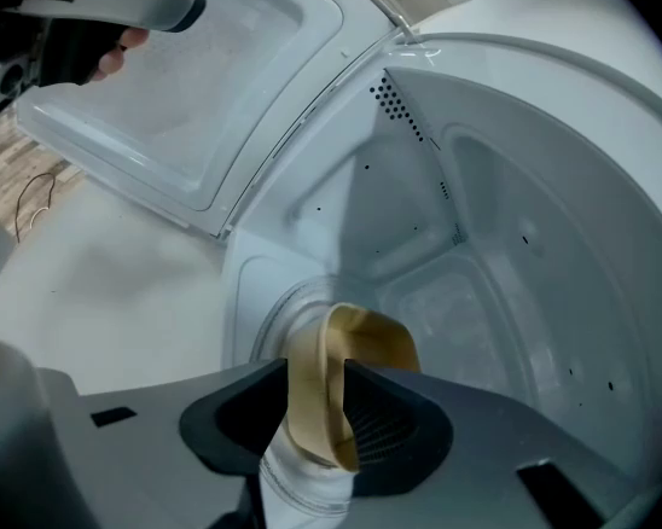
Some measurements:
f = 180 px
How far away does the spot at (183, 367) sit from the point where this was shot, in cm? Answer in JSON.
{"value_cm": 10.8}
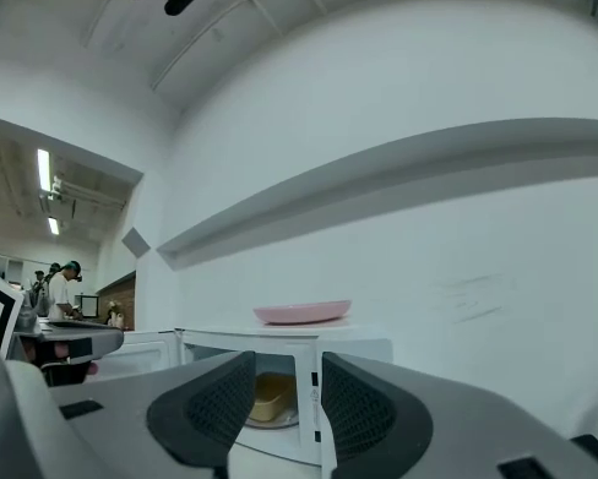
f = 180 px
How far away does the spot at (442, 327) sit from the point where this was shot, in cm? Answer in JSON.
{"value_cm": 45.8}
